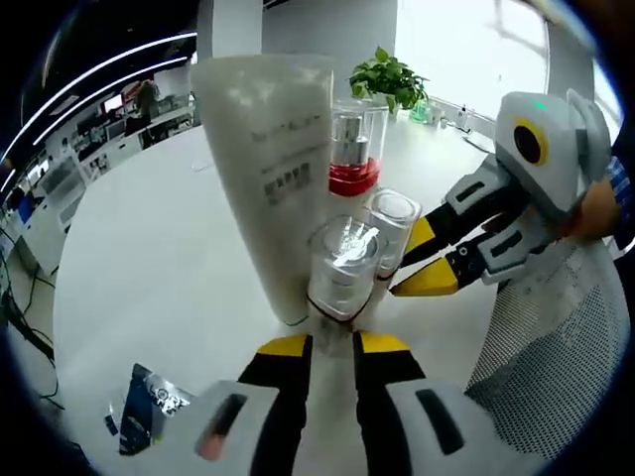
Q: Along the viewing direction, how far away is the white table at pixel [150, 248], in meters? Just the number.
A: 0.231
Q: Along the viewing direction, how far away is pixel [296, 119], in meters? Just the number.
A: 0.065
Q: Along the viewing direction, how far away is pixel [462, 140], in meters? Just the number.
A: 0.817
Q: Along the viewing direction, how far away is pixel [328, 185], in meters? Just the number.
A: 0.099
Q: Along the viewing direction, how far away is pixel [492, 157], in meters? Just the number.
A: 0.114
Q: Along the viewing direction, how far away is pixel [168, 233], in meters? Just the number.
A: 0.253
